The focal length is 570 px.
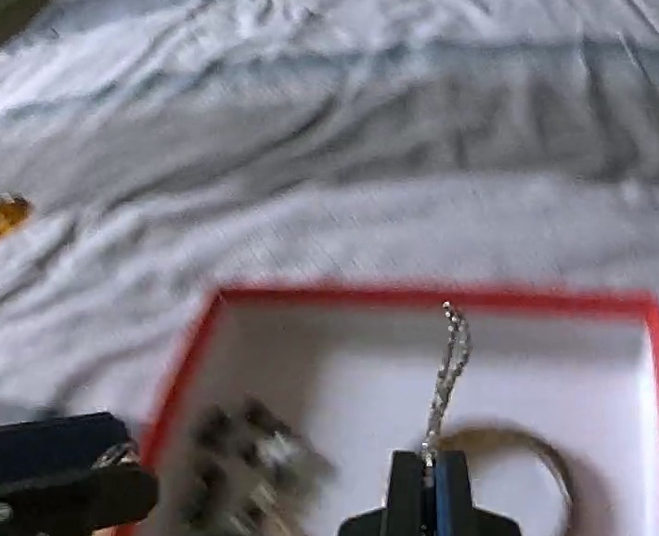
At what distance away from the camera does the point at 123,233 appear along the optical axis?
390 millimetres

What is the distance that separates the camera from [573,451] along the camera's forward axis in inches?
8.08

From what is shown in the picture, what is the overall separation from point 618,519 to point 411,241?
18.6cm

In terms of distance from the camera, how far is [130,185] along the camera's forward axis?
1.432 feet

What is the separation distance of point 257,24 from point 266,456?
618mm

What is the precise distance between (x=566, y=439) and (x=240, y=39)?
1.994 ft

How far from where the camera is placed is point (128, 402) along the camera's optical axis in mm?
279

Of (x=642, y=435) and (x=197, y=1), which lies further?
(x=197, y=1)

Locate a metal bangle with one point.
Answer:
(553, 464)

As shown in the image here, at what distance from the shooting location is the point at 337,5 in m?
0.70

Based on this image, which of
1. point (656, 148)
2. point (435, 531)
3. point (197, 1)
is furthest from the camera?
point (197, 1)

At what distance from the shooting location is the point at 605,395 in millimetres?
218

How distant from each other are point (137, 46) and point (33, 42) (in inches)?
19.39

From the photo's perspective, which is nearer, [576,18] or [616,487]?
[616,487]

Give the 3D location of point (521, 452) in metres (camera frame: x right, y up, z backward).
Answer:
(0.076, -0.074, -0.212)

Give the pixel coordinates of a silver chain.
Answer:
[451,361]

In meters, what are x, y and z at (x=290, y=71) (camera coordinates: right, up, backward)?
(-0.044, 0.194, -0.545)

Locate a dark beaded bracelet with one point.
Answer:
(238, 468)

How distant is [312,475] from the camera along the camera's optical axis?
230mm

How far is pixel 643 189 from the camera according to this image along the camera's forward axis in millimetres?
304
